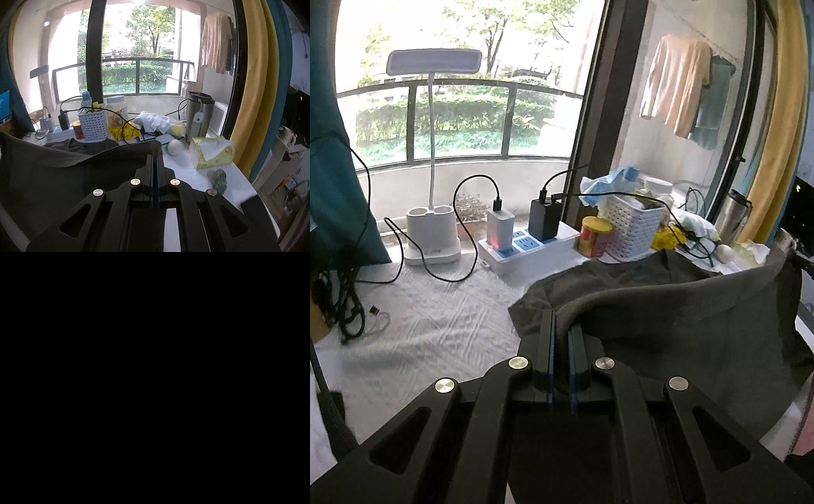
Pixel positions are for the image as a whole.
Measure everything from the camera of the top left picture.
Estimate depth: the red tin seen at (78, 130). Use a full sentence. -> Relative to the camera, the red tin seen at (78, 130) sits at a depth of 385 millimetres.
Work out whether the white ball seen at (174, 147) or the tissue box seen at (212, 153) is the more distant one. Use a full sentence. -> Between the tissue box seen at (212, 153) and the white ball seen at (174, 147), the one that lies farther from the camera is the white ball.
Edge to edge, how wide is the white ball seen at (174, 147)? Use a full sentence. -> The width of the white ball seen at (174, 147) is 47 millimetres.
